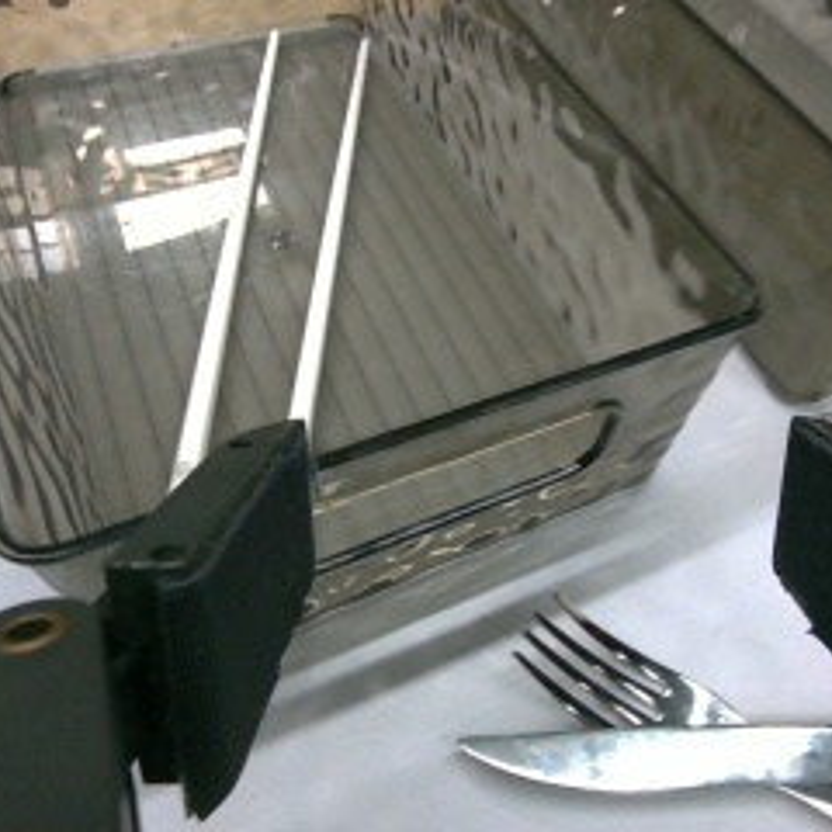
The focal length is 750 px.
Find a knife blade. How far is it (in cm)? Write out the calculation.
Location: (629, 760)
Endpoints: (687, 731), (689, 789)
Size in the image = √((689 - 687)² + (789 - 731)²) = 58 px
Actual size ≈ 1.3 cm
Distance = focal length · actual size / size in the image = 750 · 1.3 / 58 = 16.8 cm
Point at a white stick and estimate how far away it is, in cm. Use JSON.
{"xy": [227, 275], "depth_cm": 24.5}
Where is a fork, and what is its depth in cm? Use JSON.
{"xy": [632, 691], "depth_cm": 18.3}
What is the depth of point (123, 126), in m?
0.284
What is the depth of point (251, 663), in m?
0.076
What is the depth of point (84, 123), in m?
0.284
